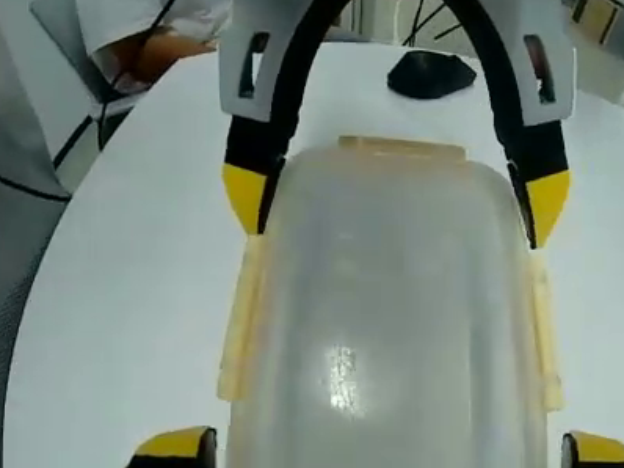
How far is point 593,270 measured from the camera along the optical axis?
181 mm

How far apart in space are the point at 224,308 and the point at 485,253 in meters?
0.155

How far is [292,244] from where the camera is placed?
0.575 ft

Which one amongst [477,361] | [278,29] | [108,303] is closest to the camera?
[278,29]

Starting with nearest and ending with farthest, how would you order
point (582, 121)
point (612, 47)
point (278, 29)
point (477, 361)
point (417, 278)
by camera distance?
point (278, 29), point (477, 361), point (417, 278), point (582, 121), point (612, 47)

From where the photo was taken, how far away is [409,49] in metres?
0.373

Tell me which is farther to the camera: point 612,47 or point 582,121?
point 612,47

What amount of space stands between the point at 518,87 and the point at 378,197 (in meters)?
0.101

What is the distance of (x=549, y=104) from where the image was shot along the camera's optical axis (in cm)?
8.9

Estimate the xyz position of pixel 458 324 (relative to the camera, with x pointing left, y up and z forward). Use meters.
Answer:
(-0.070, -0.044, 0.144)

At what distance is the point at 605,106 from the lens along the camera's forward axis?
31.6 cm

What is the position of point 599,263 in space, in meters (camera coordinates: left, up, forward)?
(-0.220, -0.016, 0.184)

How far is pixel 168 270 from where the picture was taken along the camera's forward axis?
217 mm

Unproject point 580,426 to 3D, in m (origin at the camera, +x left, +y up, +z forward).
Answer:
(-0.158, -0.115, 0.124)

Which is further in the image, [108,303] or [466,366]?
[108,303]

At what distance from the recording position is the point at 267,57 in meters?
0.110

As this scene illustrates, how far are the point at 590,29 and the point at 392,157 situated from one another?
15.629 ft

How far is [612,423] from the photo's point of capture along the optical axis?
0.388 feet

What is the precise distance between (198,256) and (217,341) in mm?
63

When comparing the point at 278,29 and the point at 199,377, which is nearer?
the point at 278,29

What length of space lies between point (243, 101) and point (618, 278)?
0.923 feet

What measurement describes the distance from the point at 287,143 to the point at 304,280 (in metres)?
0.068

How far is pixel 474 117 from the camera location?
0.284 m
